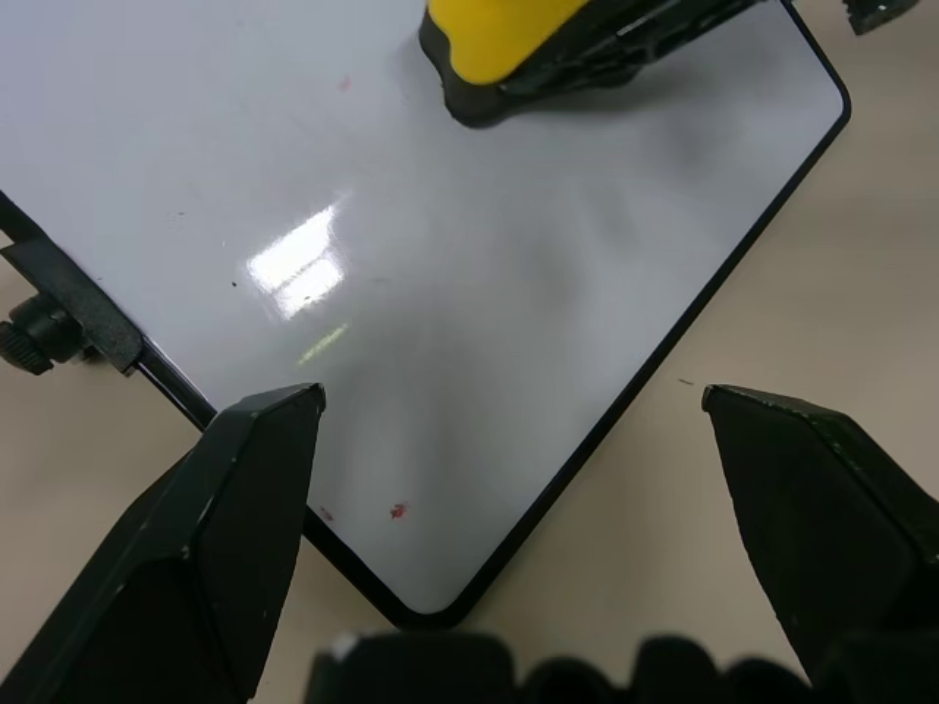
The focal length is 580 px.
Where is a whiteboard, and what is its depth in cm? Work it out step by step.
Location: (440, 277)
Edges: (424, 56), (424, 616)
Apparent size = 616 − 56 = 560 px
Physical size ≈ 14.2 cm
Depth = focal length × physical size / apparent size = 580 × 14.2 / 560 = 14.7 cm
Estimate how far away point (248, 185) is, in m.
0.133
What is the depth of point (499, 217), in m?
0.157
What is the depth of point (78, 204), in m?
0.119
